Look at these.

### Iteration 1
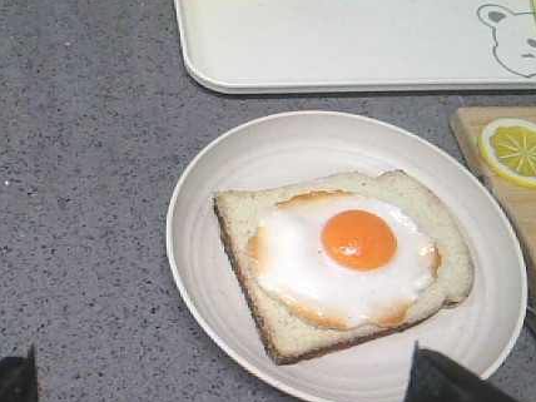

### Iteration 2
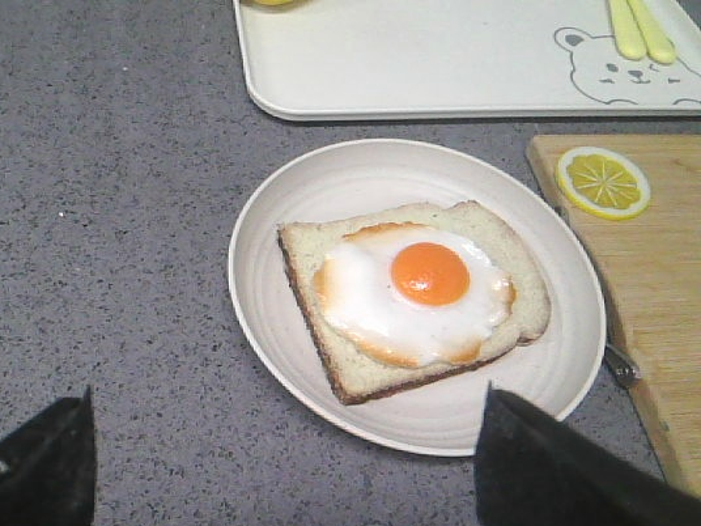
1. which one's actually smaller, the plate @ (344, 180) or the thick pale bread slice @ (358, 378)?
The thick pale bread slice.
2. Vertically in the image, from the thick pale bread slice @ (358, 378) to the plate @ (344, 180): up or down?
Up.
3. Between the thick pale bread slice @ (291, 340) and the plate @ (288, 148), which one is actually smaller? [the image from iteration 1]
The thick pale bread slice.
